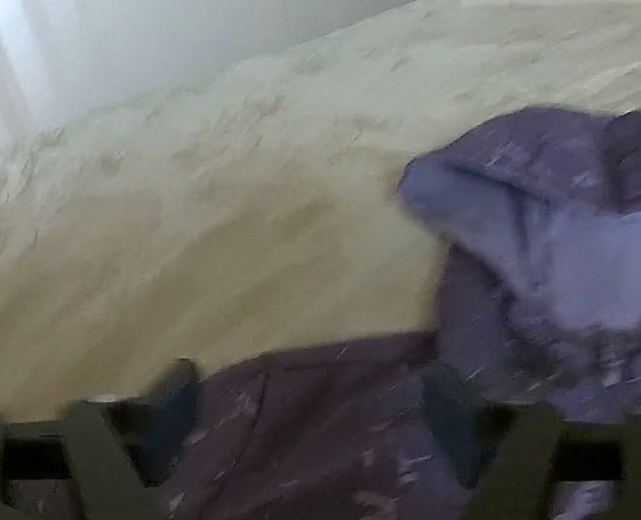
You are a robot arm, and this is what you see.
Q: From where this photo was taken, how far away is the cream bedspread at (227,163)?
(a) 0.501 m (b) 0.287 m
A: a
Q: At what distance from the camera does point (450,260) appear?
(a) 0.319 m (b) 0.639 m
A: a
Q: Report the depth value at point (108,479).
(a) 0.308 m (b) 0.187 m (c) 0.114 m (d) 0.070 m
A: d
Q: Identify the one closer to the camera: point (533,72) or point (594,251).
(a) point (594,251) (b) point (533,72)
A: a
